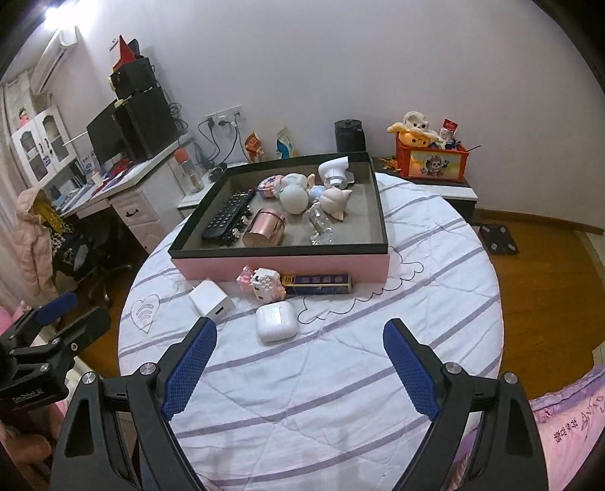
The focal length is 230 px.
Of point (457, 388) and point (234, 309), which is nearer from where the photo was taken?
point (457, 388)

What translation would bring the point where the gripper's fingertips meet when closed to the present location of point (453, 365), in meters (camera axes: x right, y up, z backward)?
(0.058, -0.004, 0.062)

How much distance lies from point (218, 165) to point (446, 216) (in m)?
1.27

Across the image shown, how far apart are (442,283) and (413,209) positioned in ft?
0.46

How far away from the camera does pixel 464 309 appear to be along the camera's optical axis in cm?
20.5

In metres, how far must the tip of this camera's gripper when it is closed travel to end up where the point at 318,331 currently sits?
0.11

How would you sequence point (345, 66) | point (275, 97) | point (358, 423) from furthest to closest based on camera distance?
point (275, 97) > point (345, 66) > point (358, 423)

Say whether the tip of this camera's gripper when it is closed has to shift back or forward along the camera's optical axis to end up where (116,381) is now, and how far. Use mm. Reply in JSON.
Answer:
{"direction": "back", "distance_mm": 71}

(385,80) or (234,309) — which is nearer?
(234,309)

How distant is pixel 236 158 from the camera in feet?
4.15

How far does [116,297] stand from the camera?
1.40 metres

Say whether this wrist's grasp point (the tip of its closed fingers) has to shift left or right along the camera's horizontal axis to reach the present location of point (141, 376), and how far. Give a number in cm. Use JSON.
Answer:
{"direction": "left", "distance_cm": 5.7}

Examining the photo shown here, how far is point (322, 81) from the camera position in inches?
34.10

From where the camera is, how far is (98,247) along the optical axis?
119.5cm

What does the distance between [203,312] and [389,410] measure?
8.81 inches

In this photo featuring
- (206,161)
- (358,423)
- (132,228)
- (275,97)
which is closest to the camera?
(358,423)

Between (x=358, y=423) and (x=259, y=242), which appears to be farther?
(x=259, y=242)

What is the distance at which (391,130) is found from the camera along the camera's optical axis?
2.728 ft

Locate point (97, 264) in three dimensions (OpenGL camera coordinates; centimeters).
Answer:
(-148.0, -4.4, -124.5)

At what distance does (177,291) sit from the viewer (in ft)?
1.02

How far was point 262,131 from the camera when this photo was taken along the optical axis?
1117mm

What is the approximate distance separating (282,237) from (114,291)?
6.093 feet

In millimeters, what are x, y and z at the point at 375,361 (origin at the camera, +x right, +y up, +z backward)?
(73, -97, -197)

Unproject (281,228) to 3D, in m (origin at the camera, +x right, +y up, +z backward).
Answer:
(-0.022, 0.041, -0.314)

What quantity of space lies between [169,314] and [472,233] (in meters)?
0.45

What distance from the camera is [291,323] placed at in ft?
0.77

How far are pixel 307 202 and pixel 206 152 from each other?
1205 millimetres
